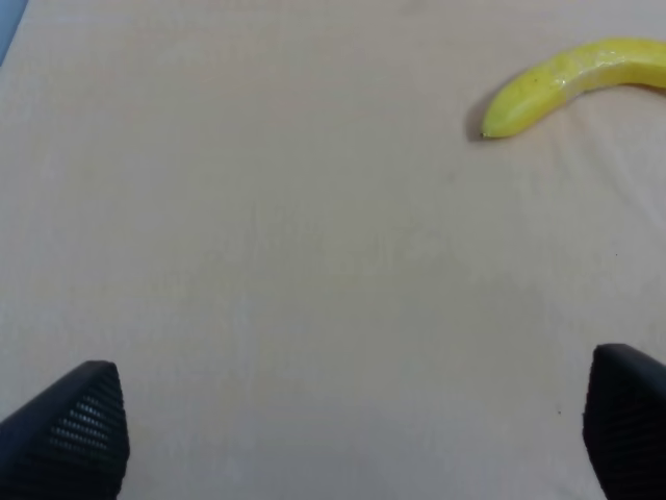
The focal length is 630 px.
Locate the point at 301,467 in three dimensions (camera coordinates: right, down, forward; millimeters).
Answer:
(-19, 118, 348)

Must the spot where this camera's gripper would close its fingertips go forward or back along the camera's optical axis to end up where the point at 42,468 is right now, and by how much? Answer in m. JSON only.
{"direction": "back", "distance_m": 0.030}

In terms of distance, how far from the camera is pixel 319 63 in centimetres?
52.7

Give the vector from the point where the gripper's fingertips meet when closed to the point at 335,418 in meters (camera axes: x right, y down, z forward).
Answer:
(-0.004, 0.067, 0.243)

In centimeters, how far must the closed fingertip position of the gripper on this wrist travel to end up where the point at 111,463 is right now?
4.5

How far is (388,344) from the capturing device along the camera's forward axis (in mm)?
388

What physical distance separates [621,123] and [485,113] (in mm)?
110

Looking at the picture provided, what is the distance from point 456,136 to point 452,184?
0.048 meters

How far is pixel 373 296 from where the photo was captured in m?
0.406

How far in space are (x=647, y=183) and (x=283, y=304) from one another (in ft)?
0.903

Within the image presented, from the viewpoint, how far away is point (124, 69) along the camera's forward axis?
1.707ft

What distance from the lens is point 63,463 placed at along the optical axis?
3.77 inches

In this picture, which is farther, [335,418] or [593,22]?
[593,22]

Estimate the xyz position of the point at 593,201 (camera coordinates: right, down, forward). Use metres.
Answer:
(0.181, -0.035, 0.450)

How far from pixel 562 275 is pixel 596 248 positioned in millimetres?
34

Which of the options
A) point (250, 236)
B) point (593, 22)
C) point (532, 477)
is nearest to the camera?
point (532, 477)

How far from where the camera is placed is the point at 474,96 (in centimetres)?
50.6

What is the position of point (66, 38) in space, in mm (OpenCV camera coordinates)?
(-227, -180, 540)

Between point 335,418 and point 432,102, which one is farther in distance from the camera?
point 432,102

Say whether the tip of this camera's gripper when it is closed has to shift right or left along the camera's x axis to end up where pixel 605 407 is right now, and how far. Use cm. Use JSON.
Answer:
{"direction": "right", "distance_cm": 4.4}

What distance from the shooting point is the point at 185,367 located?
1.245ft

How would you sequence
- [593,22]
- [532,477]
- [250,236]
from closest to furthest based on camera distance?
[532,477] < [250,236] < [593,22]

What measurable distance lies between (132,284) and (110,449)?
311 mm

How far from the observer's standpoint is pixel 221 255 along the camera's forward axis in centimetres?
42.3

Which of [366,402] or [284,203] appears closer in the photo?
[366,402]

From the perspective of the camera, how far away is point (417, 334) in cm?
39.2

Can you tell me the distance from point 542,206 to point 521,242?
3.6 centimetres
